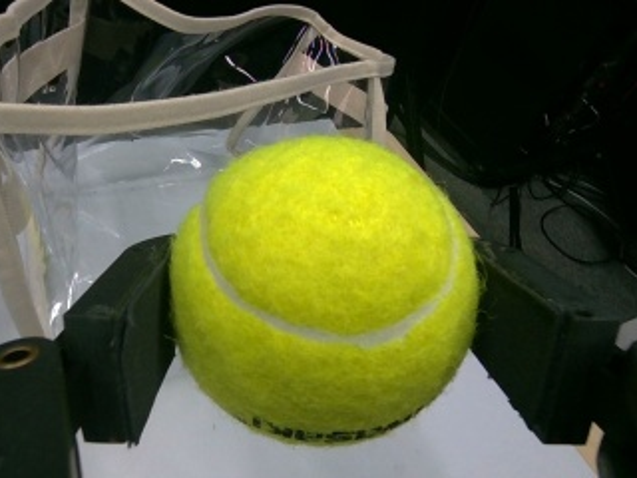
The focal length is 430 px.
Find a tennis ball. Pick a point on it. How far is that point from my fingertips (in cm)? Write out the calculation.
Where the fingertips would meet: at (315, 271), depth ≈ 11.2 cm
Tennis ball: at (325, 279), depth ≈ 5.6 cm
Ahead = object depth − fingertip depth = 5.6 − 11.2 = -5.6 cm
Right of the fingertips ≈ -0.3 cm
Down from the fingertips ≈ -0.3 cm
Total distance = √(ahead² + right² + down²) = √((-5.6)² + (-0.3)² + (-0.3)²) = 5.6 cm
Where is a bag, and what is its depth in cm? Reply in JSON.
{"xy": [126, 92], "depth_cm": 32.4}
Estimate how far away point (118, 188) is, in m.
0.413
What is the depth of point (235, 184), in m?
0.067
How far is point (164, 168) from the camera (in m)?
0.434
